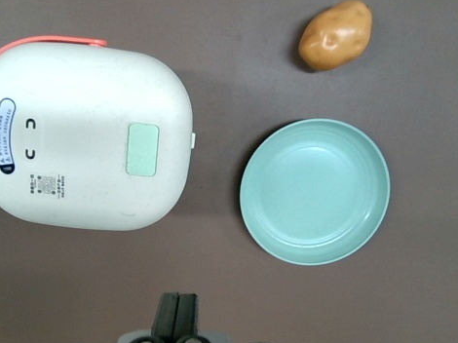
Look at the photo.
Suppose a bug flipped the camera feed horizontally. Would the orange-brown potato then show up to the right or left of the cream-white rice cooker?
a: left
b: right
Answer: a
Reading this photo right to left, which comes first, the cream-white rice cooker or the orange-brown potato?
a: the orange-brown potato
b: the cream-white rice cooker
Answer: a
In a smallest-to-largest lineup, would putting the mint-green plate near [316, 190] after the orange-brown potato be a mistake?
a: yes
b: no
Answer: b
